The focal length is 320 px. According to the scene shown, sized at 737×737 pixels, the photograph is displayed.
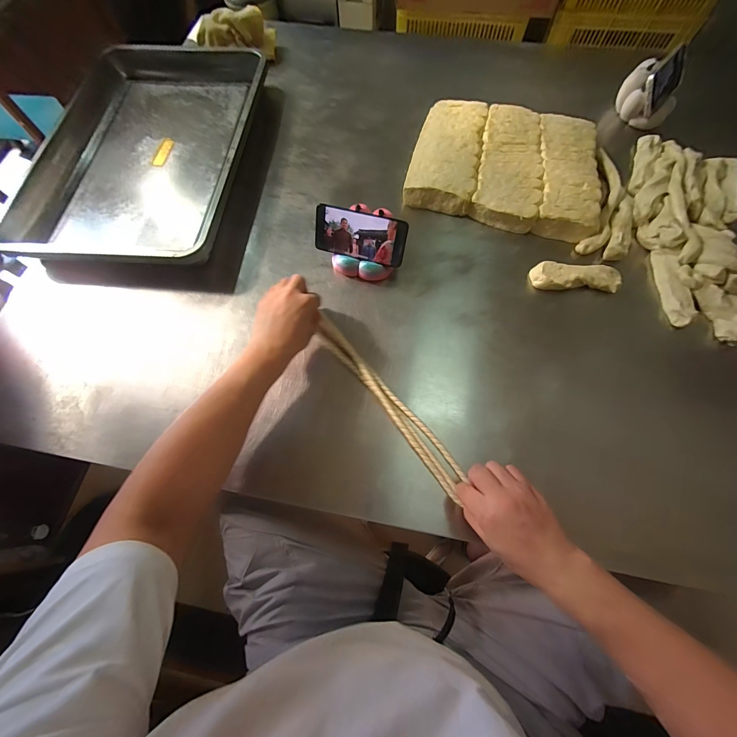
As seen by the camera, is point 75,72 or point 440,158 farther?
point 75,72

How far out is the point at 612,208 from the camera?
61.4 centimetres

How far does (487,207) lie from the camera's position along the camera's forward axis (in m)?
0.60

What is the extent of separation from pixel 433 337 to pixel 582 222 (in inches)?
13.67

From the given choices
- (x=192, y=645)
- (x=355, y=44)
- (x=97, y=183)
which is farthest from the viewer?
(x=355, y=44)

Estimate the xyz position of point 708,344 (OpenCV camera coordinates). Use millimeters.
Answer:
(565, -41, 535)

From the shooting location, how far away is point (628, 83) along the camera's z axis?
682mm

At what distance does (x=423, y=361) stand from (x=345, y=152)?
513 millimetres

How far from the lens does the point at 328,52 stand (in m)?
0.87

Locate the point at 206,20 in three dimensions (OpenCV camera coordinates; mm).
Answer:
(-396, -852, 787)

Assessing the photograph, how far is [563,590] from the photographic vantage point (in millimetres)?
329

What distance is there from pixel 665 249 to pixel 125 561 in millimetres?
872

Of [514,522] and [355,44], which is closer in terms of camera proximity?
[514,522]

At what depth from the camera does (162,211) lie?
0.67m

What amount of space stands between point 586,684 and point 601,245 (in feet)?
2.21

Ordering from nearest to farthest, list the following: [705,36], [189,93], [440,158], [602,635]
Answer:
[602,635] → [440,158] → [189,93] → [705,36]

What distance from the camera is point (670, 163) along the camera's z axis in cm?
62.7

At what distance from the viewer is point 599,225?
592 millimetres

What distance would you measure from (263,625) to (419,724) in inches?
10.71

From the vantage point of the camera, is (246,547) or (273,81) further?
(273,81)

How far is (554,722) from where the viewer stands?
402 millimetres

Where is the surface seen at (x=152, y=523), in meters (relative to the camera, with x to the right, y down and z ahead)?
(-0.217, 0.155, 0.322)

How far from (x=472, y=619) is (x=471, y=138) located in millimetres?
856
